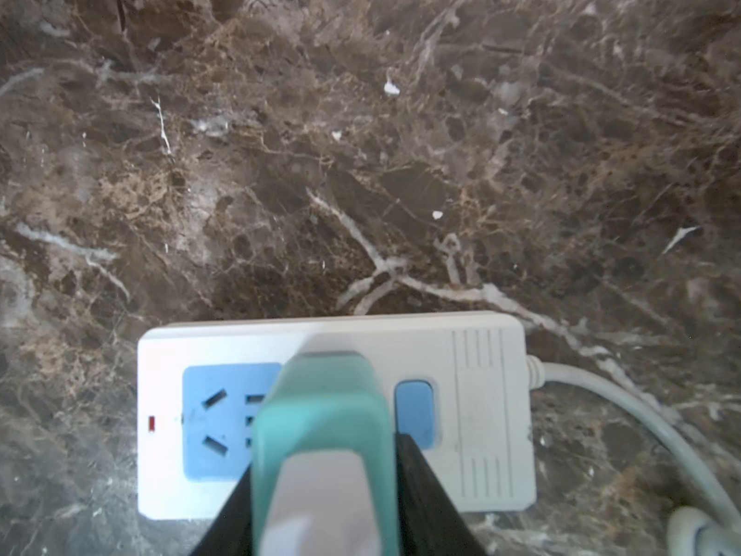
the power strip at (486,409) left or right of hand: Right
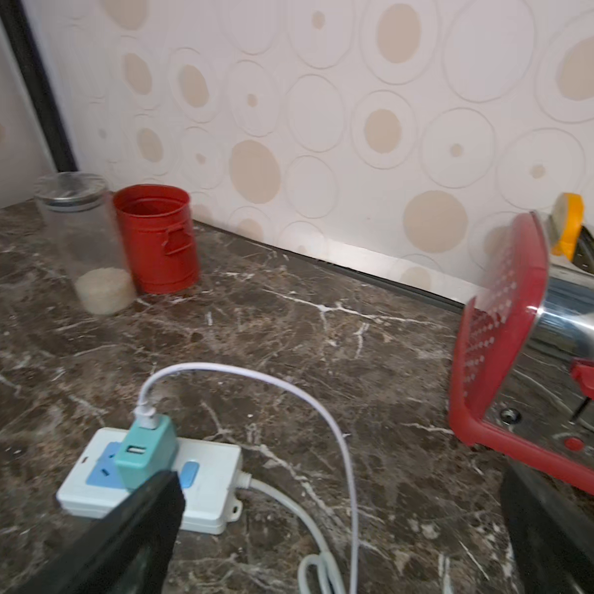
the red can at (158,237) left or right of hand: Left
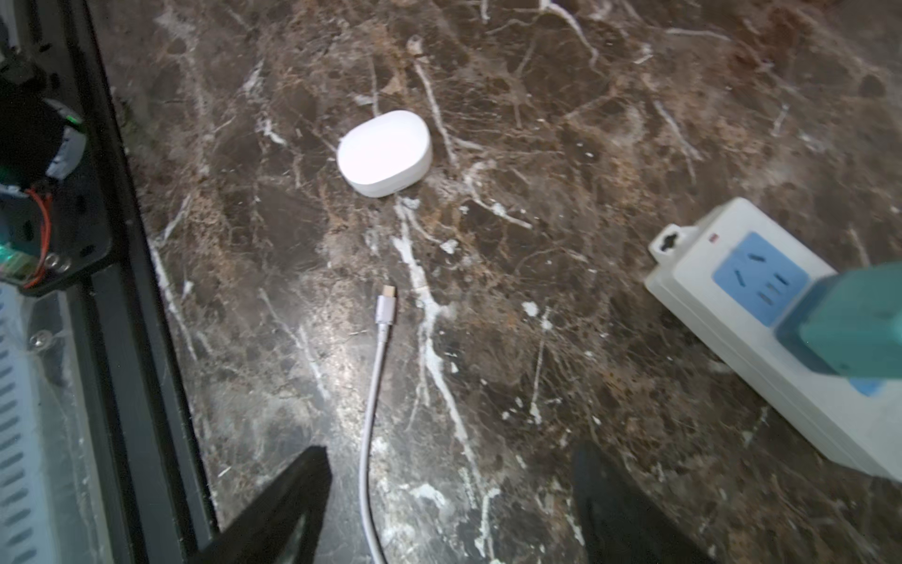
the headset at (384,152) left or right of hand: Left
